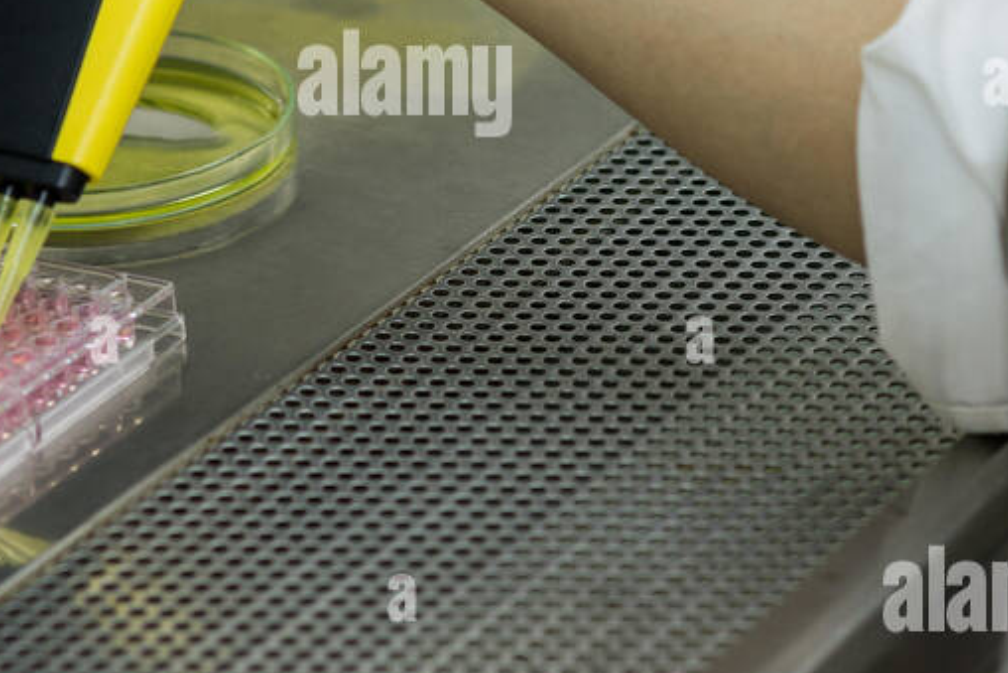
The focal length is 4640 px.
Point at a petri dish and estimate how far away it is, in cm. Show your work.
Position in the image: (191, 155)
Endpoints: (102, 251), (276, 62)
Apparent span = √((276 − 102)² + (251 − 62)²) = 257 px
True span ≈ 6.2 cm
Distance from the camera = focal length × true span / apparent span = 4640 × 6.2 / 257 = 111.9 cm
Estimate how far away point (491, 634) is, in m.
0.96
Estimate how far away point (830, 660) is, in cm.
95.4
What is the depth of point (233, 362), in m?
1.05
